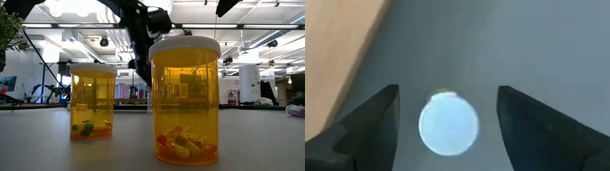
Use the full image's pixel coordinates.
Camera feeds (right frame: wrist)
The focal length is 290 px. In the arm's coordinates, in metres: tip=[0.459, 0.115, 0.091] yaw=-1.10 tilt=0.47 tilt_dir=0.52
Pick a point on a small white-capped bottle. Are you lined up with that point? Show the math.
Small white-capped bottle: pixel (448, 124)
Where the gripper would land: (448, 97)
Gap right in the picture ≈ 0.000 m
Gap up in the picture ≈ -0.011 m
Picture right, in the arm's axes = (cos(yaw), sin(yaw)) = (cos(-1.10), sin(-1.10)) = (0.454, -0.891)
Picture up, in the arm's axes = (-sin(yaw), cos(yaw)) = (0.891, 0.454)
Move = gap right × picture right + gap up × picture up = 0.000 × (0.454, -0.891) + (-0.011) × (0.891, 0.454) = (-0.010, -0.005) m
Target = tip + move = (0.459, 0.115) + (-0.010, -0.005) = (0.449, 0.110) m
Distance to move = √((-0.010)² + (-0.005)²) = 0.011 m
Lined up (within 0.02 m)? 0.011 < 0.02, so yes
